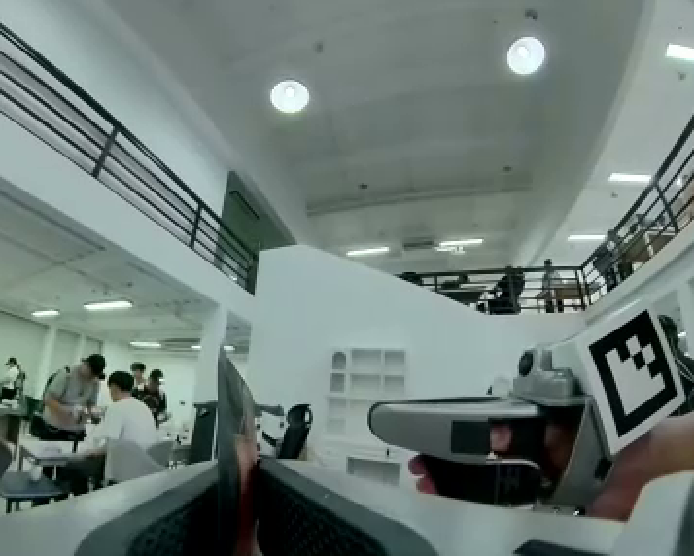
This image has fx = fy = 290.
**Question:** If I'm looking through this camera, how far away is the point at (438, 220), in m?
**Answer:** 9.16

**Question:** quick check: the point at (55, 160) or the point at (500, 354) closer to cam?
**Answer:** point at (55, 160)

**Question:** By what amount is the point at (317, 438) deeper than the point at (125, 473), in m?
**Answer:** 2.35

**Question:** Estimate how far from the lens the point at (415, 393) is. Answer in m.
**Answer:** 4.07

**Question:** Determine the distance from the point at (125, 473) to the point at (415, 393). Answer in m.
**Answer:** 3.68

